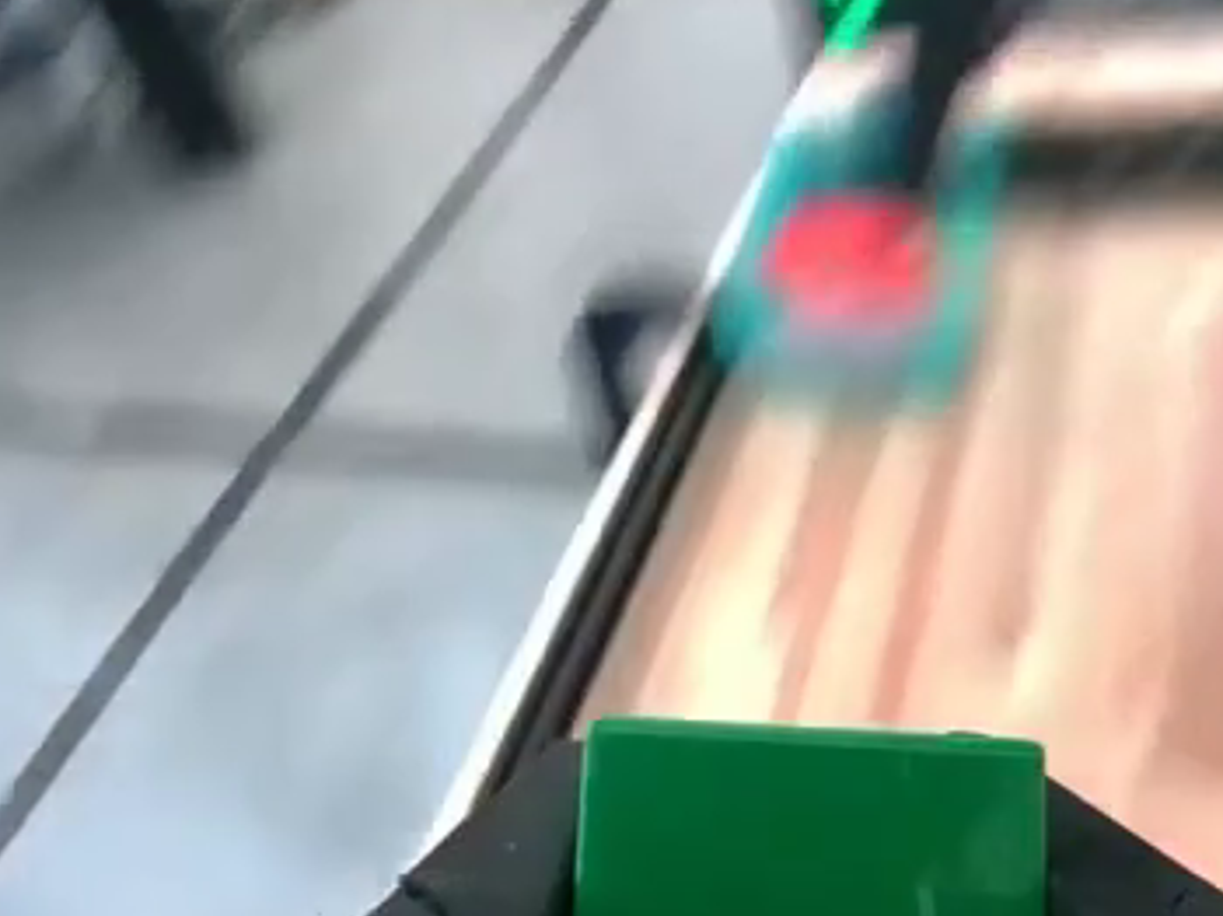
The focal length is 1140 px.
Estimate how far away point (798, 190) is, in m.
0.67
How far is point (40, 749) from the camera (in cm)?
195.1
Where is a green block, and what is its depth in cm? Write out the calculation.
Location: (808, 858)
Edges: (577, 892), (1042, 915)
Apparent size = √((1042 - 577)² + (915 - 892)²) = 466 px
Physical size ≈ 3.2 cm
Distance = focal length × physical size / apparent size = 1140 × 3.2 / 466 = 7.8 cm
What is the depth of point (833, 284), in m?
0.59
